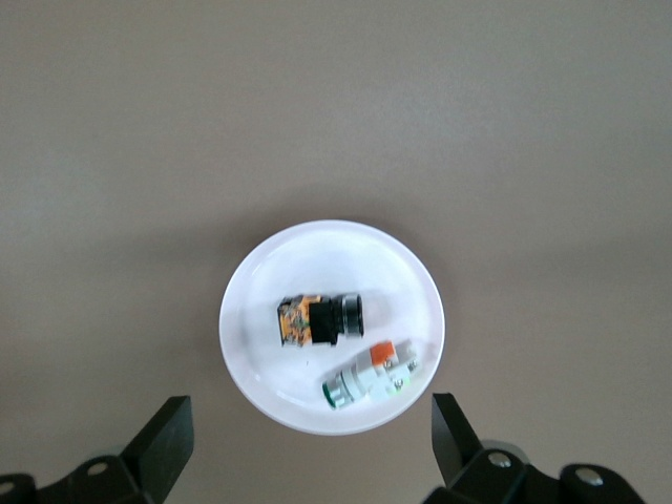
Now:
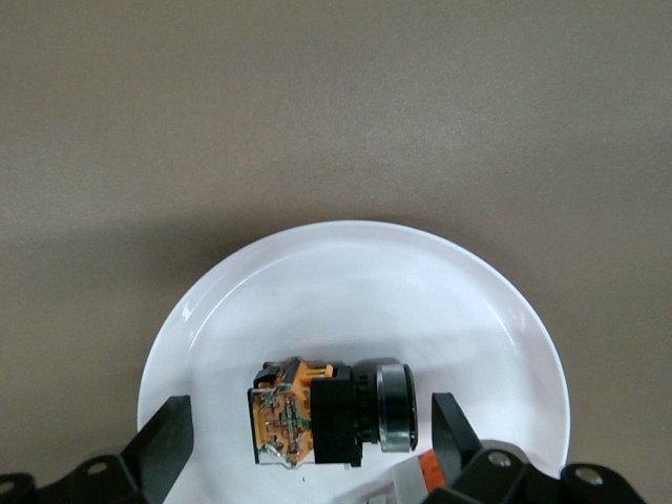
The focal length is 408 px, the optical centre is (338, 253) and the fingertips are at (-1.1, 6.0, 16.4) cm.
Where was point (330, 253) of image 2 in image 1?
[316, 238]
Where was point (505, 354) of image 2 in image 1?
[413, 289]
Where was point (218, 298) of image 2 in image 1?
[257, 265]
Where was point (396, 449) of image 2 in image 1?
[353, 336]
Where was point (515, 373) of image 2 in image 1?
[419, 299]
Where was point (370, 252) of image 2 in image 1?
[339, 237]
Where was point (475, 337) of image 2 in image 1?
[397, 281]
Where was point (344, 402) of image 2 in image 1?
[326, 313]
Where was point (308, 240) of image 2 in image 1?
[303, 232]
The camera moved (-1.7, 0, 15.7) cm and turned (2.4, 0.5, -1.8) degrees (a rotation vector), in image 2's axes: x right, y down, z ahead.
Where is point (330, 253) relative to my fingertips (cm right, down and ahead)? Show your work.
Same point in image 1: (316, 238)
Lens distortion: small, but the shift is too small to rely on once the turn is undone
Depth by eye ~ 17.5 cm
Right of the camera = (x - centre x) * depth / focal length = (330 - 338) * 17.5 / 408 = -0.3 cm
Down from the camera = (y - centre y) * depth / focal length = (253 - 253) * 17.5 / 408 = 0.0 cm
Offset = (right, down, depth) - fingertips = (-0.3, 0.0, 17.5) - (-1.1, 6.0, 16.4) = (0.8, -6.0, 1.1) cm
Between the fingers? no
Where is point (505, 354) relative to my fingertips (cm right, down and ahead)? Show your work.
Same point in image 1: (413, 289)
Lens distortion: small
With the camera's turn undone = (413, 289) rotated by (-2.4, -0.5, 1.8) degrees = (408, 309)
Shift in x = 408 - 505 = -97 px
Pixels from centre = 408 - 338 = 70 px
Depth = (focal length * move right - pixels from centre * move ahead) / shift = (408 * (-1.7) - 70 * 15.7) / (-97) = (-693.6 - 1099) / (-97) = -1792.6 / (-97) = 18.5 cm
Right of the camera = (x - centre x) * depth / focal length = (505 - 338) * 18.5 / 408 = 7.6 cm
Down from the camera = (y - centre y) * depth / focal length = (354 - 253) * 18.5 / 408 = 4.6 cm
Offset = (right, down, depth) - fingertips = (7.6, 4.6, 18.5) - (-1.1, 6.0, 16.4) = (8.7, -1.4, 2.1) cm
Between the fingers? no
